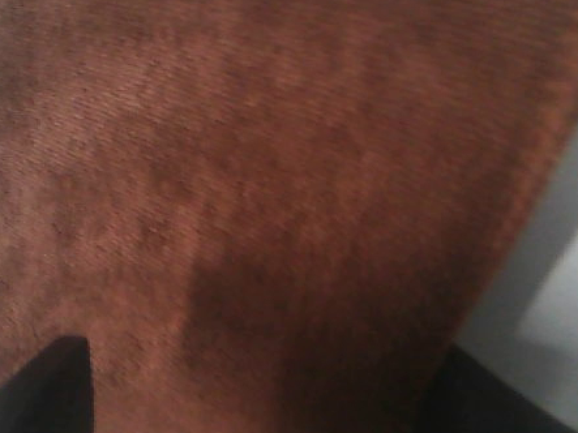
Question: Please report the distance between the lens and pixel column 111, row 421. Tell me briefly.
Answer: About 0.147m.

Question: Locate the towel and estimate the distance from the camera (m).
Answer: column 243, row 155, 0.120m

